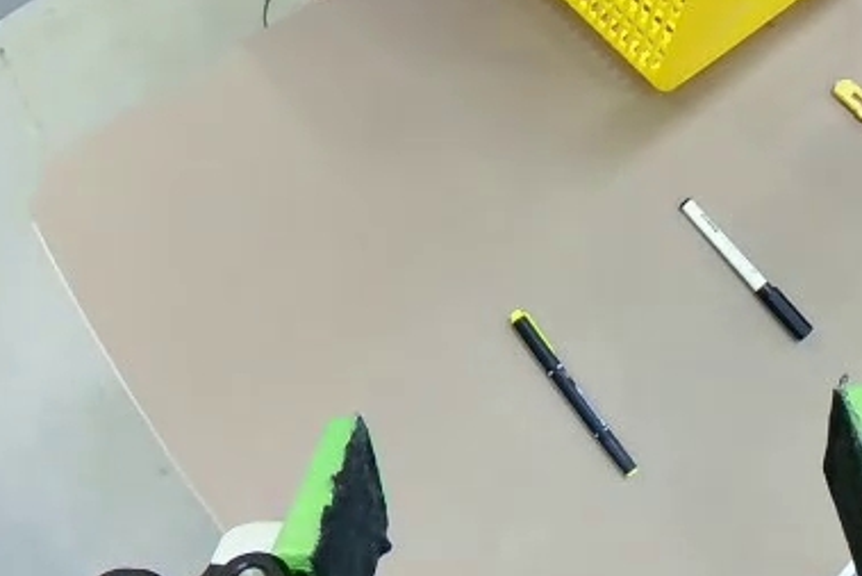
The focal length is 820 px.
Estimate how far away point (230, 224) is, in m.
0.55
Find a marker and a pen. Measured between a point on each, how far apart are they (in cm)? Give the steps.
Marker: at (769, 294), depth ≈ 58.8 cm
Pen: at (521, 324), depth ≈ 54.5 cm
Offset in the image plane ≈ 18.2 cm
Depth offset = 58.8 − 54.5 = 4.3 cm
Total distance = √(offset in the image plane² + depth offset²) = √(18.2² + 4.3²) = 18.7 cm
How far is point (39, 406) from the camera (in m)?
1.25
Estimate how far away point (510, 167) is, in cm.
61.0
